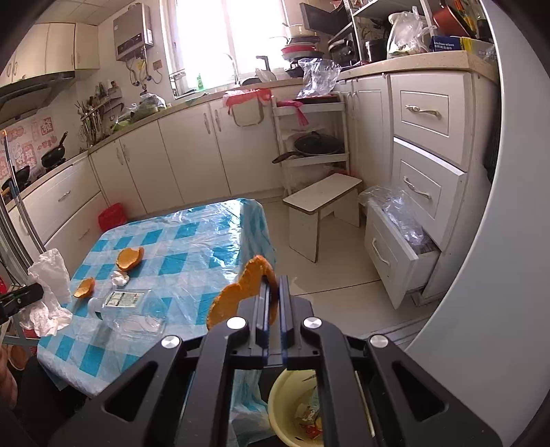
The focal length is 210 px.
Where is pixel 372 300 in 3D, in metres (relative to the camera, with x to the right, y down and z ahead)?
(0.361, 0.256, 0.695)

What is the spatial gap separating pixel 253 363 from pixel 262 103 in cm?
120.2

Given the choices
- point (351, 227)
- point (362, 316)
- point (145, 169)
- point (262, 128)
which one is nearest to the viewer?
point (362, 316)

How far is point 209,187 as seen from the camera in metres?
1.393

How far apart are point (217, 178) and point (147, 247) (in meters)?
0.999

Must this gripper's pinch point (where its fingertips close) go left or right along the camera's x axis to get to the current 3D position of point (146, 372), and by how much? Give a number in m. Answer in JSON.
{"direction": "left", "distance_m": 0.042}

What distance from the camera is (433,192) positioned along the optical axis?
42.9 cm

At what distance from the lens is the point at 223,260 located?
14.07 inches

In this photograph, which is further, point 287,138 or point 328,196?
point 287,138

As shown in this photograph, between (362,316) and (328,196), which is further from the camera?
(328,196)

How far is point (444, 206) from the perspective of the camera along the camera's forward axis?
0.391 metres

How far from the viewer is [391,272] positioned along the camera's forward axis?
578 millimetres

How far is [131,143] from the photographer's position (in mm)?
1154

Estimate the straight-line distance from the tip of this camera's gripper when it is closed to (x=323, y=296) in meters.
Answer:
0.690

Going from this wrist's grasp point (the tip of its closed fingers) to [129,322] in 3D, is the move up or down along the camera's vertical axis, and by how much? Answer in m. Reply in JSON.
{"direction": "down", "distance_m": 0.114}

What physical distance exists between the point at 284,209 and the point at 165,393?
1.300 meters

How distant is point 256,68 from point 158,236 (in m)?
1.277

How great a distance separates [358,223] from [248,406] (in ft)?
3.222

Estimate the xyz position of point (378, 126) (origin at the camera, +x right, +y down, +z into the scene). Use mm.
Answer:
(384, -386, 644)

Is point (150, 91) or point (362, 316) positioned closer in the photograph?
point (362, 316)

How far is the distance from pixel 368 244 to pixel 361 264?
12.4 centimetres

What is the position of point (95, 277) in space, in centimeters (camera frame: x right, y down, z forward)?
(-44.0, 11.5, 37.1)

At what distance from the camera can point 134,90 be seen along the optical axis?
4.309 ft

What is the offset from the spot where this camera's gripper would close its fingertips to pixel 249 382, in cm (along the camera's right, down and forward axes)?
(-4.1, 19.9, 13.7)

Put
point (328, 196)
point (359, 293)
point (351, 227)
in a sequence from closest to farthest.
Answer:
point (359, 293)
point (328, 196)
point (351, 227)

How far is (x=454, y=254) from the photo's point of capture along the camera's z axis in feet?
1.400

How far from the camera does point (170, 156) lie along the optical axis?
4.080 ft
